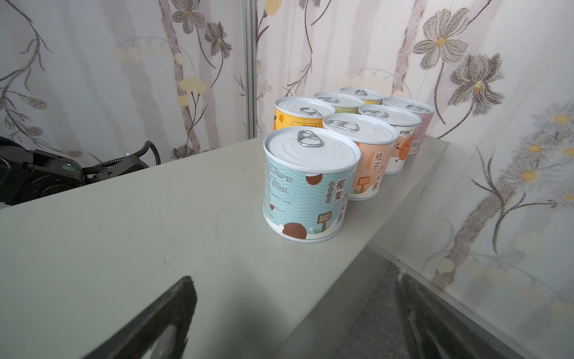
- Tell me the along-axis distance from the gripper's tips to the silver-lidded can at 311,157.
- About 73 millimeters, forward only.
- Am I to the right of the silver-lidded can at 311,157, meaning I should slide left? True or false?
- false
- If I want the jaws centered on the silver-lidded can at 311,157 vertically in the wrist view, how far up or down do I go?
- Target offset 30 millimeters up.
